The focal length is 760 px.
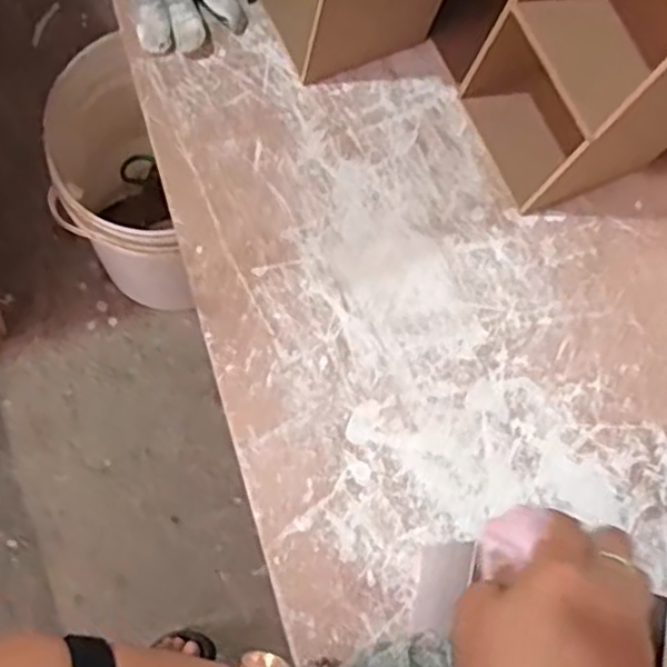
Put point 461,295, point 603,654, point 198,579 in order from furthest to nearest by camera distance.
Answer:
point 198,579 → point 461,295 → point 603,654

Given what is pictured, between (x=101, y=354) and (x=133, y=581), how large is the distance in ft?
1.23

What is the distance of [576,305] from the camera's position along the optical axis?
60.9cm

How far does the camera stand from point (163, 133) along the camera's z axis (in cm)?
59.3

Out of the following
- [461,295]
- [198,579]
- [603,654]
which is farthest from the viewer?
[198,579]

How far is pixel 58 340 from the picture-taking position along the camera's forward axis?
4.071 ft

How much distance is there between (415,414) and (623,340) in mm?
167

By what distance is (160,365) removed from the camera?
1242mm

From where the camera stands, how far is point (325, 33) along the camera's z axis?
568 mm

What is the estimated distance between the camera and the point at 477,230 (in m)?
0.61

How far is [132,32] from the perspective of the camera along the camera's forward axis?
612mm

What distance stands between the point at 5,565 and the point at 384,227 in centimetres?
87.4

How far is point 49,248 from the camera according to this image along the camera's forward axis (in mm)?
1284

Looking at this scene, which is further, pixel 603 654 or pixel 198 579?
pixel 198 579

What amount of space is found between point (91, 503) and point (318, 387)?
0.76 m

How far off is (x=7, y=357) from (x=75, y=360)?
0.12m

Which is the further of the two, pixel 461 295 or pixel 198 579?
pixel 198 579

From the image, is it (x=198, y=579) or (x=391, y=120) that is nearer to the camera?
(x=391, y=120)

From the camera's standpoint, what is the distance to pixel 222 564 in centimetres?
117.2

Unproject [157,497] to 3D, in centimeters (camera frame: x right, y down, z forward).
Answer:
(-28.8, 26.3, 118.4)

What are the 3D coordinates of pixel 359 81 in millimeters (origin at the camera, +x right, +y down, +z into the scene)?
(15, -201, 632)

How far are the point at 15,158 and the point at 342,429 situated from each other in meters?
1.01

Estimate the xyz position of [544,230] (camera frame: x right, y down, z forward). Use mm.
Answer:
(154, -77, 622)
